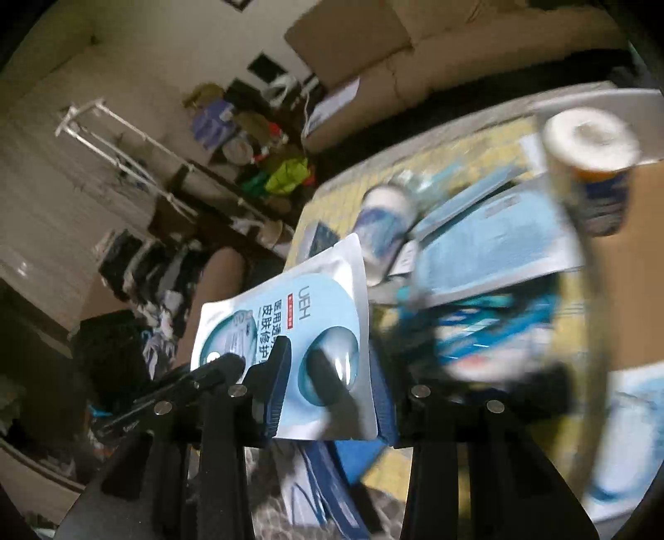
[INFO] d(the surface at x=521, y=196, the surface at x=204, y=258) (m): 1.087
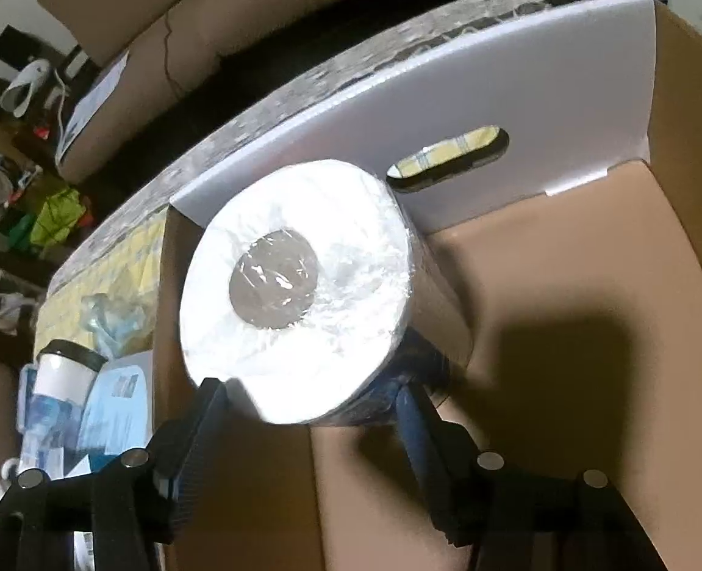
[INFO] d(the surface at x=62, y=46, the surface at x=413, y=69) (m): 1.772
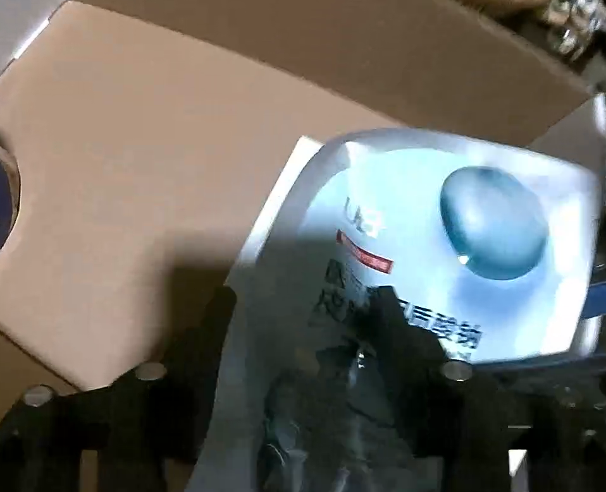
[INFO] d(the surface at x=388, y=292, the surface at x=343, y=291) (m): 0.017
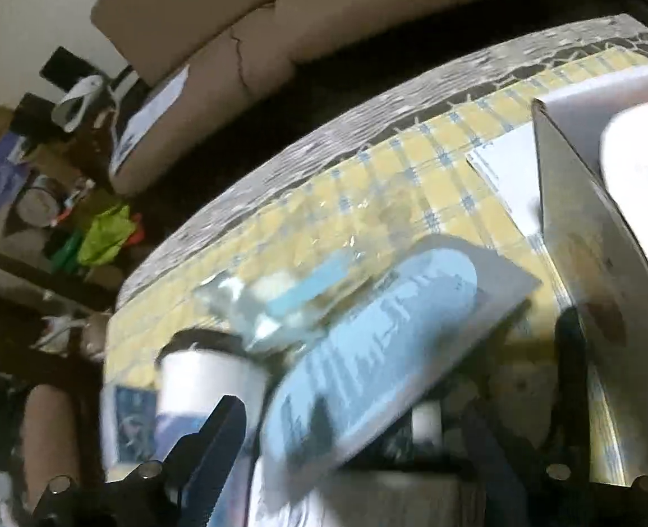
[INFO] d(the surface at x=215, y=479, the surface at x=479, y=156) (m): 0.253
